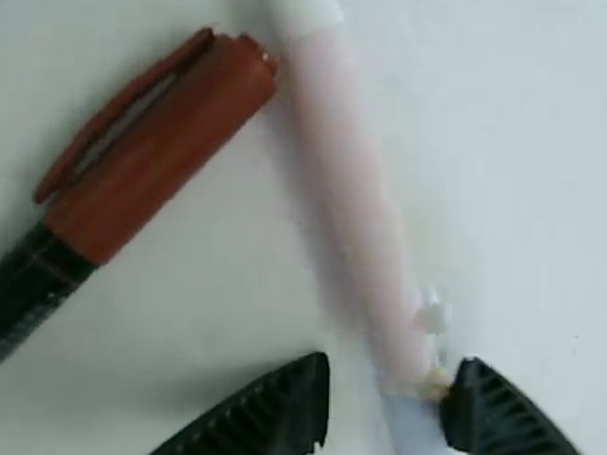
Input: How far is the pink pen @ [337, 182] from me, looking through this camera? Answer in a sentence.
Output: Its depth is about 11.7 centimeters.
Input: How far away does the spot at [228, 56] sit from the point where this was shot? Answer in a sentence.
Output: I'd say 10.3 centimeters.
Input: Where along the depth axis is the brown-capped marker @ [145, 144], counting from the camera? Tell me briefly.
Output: Roughly 10.4 centimeters from the viewpoint.
